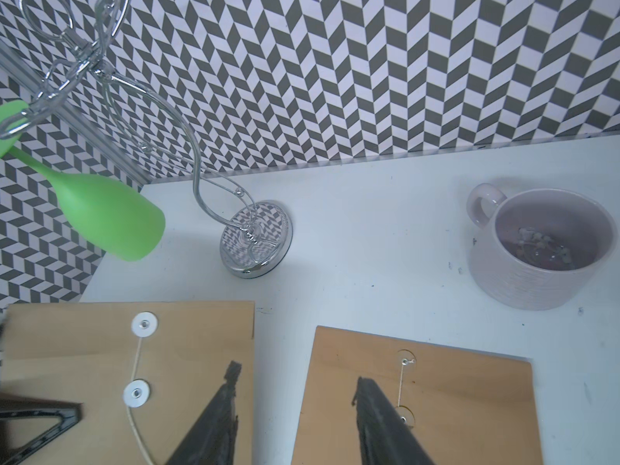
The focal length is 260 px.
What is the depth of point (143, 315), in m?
0.26
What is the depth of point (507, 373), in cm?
26.8
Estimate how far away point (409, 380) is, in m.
0.30
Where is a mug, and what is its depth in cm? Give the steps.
Location: (534, 278)
Opposite edges: (534, 311), (544, 188)
Apparent span = sqrt((544 - 534)**2 + (311 - 188)**2) = 123 px
Real span ~ 11.9 cm
Depth = focal length * real span / apparent span = 260 * 11.9 / 123 = 25.2 cm
